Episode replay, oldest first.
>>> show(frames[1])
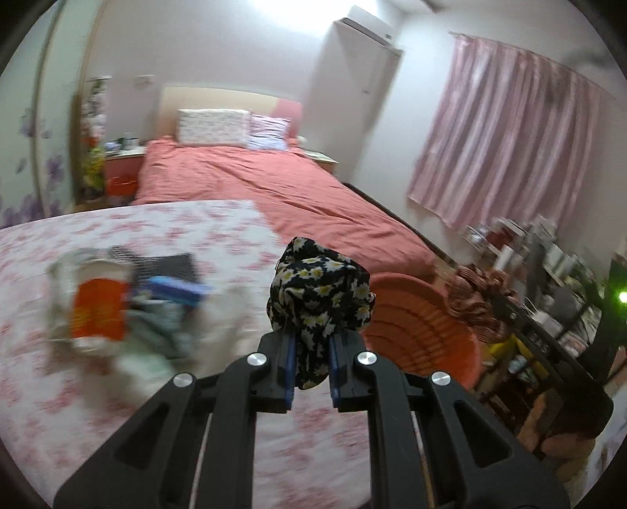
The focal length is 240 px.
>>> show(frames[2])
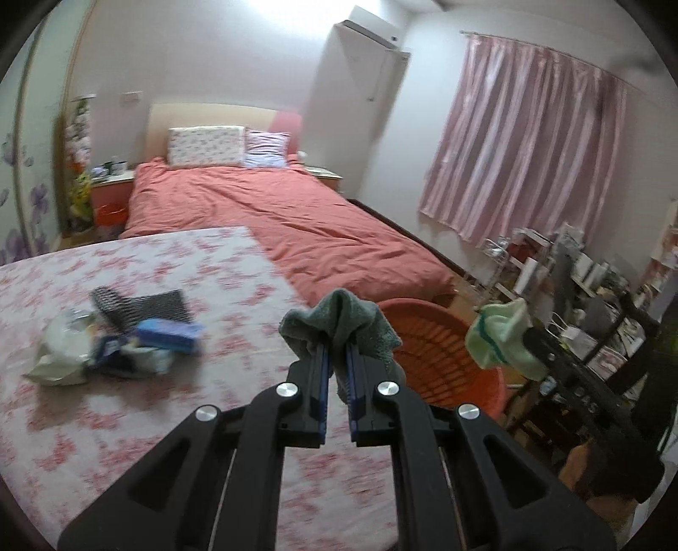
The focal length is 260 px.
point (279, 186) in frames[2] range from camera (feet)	6
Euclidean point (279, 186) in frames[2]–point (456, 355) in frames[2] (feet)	5
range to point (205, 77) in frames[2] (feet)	5
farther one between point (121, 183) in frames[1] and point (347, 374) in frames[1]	point (121, 183) in frames[1]
